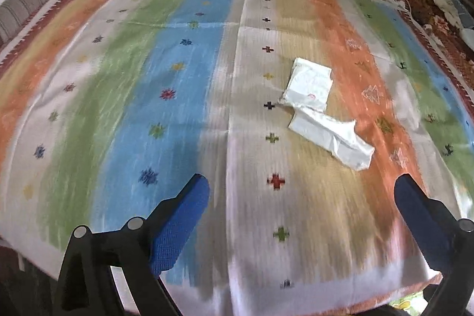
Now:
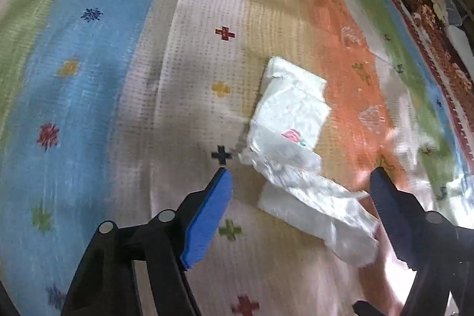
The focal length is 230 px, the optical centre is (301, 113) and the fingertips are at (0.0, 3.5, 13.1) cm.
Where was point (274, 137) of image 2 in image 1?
[298, 94]
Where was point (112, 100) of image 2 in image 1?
[207, 80]
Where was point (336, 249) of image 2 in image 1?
[339, 157]
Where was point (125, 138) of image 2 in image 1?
[216, 96]
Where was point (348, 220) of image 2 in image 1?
[347, 140]
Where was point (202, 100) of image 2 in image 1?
[258, 81]
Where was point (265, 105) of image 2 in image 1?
[293, 81]
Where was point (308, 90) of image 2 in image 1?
[318, 72]
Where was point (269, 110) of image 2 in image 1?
[295, 83]
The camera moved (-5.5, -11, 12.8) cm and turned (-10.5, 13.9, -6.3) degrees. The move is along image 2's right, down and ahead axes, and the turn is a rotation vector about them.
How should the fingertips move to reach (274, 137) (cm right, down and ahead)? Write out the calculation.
In image 1: (298, 94)
Lens distortion: small
Without the rotation = (298, 94) rotated by (10.5, -13.9, 6.3) degrees = (244, 45)
Shift in y = 45 − 137 = -92 px
Pixels from centre = 45 − 113 = -68 px
Depth = (focal length × move down − pixels from centre × move ahead) ÷ shift = (230 × (-11) − (-68) × 12.8) ÷ (-92) = (-2530 − (-870.4)) ÷ (-92) = -1659.6 ÷ (-92) = 18.0 cm
Right of the camera = (x − centre x) × depth ÷ focal length = (274 − 301) × 18.0 ÷ 230 = -2.1 cm
Down from the camera = (y − centre y) × depth ÷ focal length = (137 − 113) × 18.0 ÷ 230 = 1.9 cm
From the fingertips = (right, down, depth) − fingertips = (-2.1, 1.9, 18.0) − (0.0, 3.5, 13.1) = (-2.1, -1.6, 4.9) cm
Would the fingertips close on that exact spot? no
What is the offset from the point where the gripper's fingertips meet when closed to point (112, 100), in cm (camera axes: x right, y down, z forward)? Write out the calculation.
In image 1: (207, 80)
Lens distortion: large, but it has little effect on this depth
Without the rotation = (207, 80) rotated by (10.5, -13.9, 6.3) degrees = (133, 11)
Shift in y = 11 − 100 = -89 px
Pixels from centre = 11 − 113 = -102 px
Depth = (focal length × move down − pixels from centre × move ahead) ÷ shift = (230 × (-11) − (-102) × 12.8) ÷ (-89) = (-2530 − (-1305.6)) ÷ (-89) = -1224.4 ÷ (-89) = 13.8 cm
Right of the camera ≈ -15.1 cm
Down from the camera ≈ -1.1 cm
From the fingertips = (right, down, depth) − fingertips = (-15.1, -1.1, 13.8) − (0.0, 3.5, 13.1) = (-15.1, -4.6, 0.7) cm
Would the fingertips close on that exact spot? no
